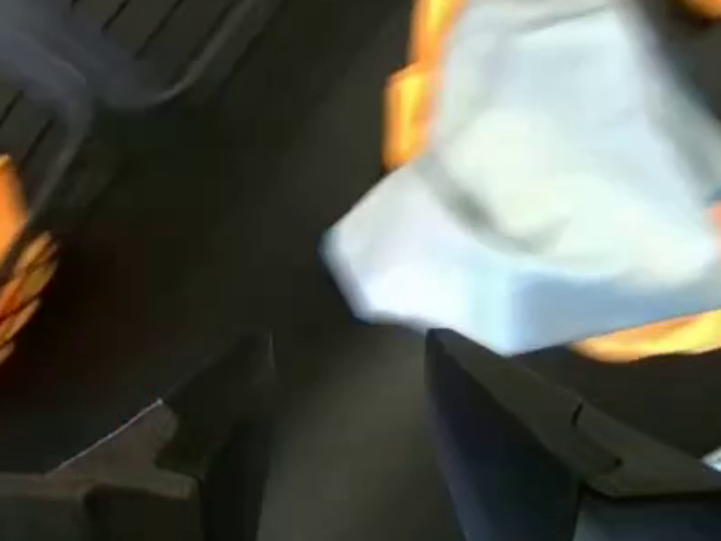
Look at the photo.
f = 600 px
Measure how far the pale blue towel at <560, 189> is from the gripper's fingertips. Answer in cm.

17.5

